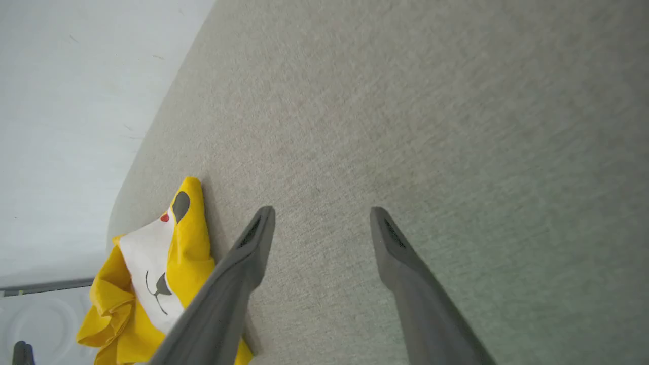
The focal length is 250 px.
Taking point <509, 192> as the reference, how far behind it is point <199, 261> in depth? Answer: 11.2 cm
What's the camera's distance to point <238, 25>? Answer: 27.0 cm
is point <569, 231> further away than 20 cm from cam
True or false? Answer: false
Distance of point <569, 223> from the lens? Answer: 8.9 cm
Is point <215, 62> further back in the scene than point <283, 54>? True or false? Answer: true
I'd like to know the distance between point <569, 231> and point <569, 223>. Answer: 0.3 cm
